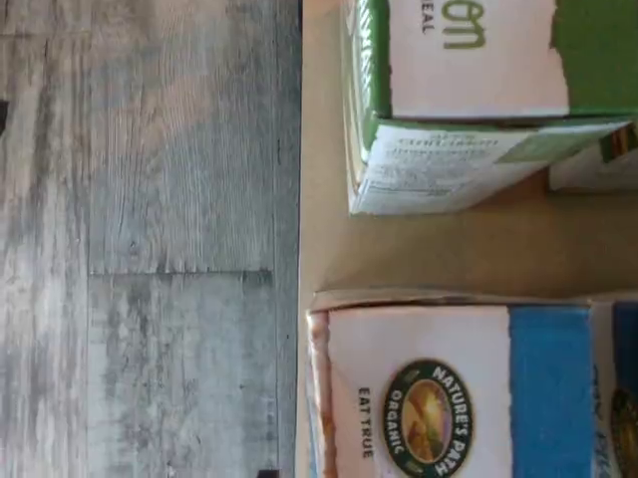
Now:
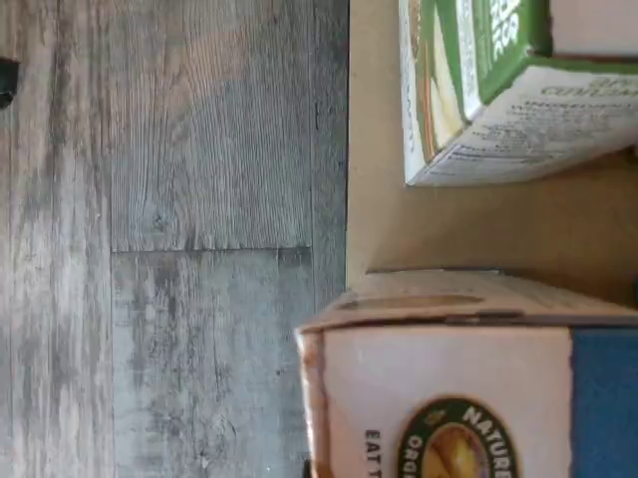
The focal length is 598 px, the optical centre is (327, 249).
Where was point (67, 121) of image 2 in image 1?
[51, 155]
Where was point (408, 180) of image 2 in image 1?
[350, 210]
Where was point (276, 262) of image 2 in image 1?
[240, 284]
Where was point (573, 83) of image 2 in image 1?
[417, 136]
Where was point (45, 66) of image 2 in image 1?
[32, 105]
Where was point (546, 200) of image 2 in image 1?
[472, 228]
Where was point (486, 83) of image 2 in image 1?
[364, 135]
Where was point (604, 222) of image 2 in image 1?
[523, 248]
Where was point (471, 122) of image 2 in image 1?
[367, 163]
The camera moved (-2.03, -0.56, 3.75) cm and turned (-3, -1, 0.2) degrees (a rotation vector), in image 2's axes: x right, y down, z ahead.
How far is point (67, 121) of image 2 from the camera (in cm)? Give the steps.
In image 1: (51, 155)
Lens distortion: small
With the camera's turn undone = (51, 155) rotated by (3, 1, -0.2) degrees = (61, 124)
Parallax in x = 61 - 67 = -6 px, too small to triangulate
Depth: about 39.9 cm
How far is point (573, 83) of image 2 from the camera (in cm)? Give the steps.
In image 1: (417, 136)
Lens distortion: small
With the camera's turn undone = (417, 136) rotated by (3, 1, -0.2) degrees = (428, 103)
Parallax in x = 428 - 573 = -145 px
Pixels from centre = 428 - 327 = 101 px
Depth = (focal length * move right - pixels from centre * move ahead) / parallax = (598 * (-2.03) - 101 * 3.75) / (-145) = (-1213.94 - 378.75) / (-145) = -1592.69 / (-145) = 11.0 cm
